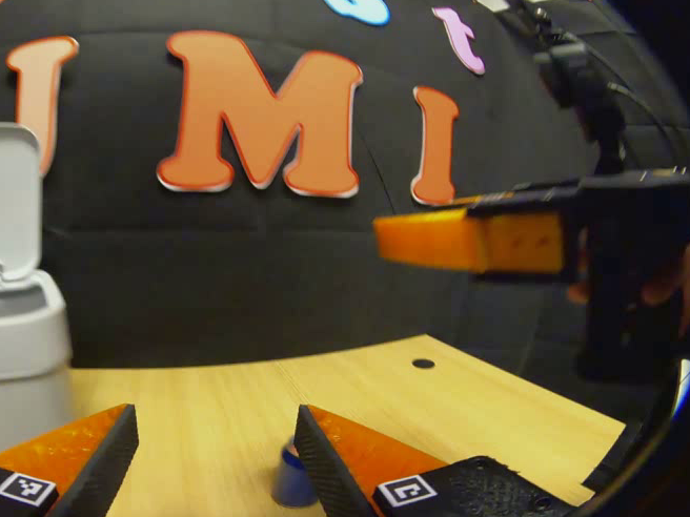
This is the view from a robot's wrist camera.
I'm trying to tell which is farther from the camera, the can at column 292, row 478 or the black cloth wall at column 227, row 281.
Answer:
It's the black cloth wall.
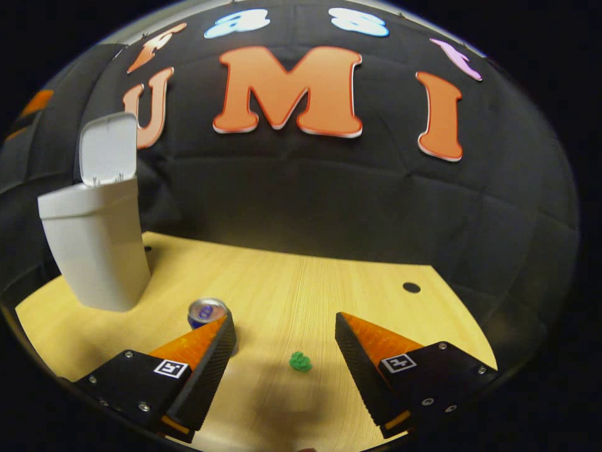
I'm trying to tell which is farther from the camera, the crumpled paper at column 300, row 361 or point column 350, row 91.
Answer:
It's point column 350, row 91.
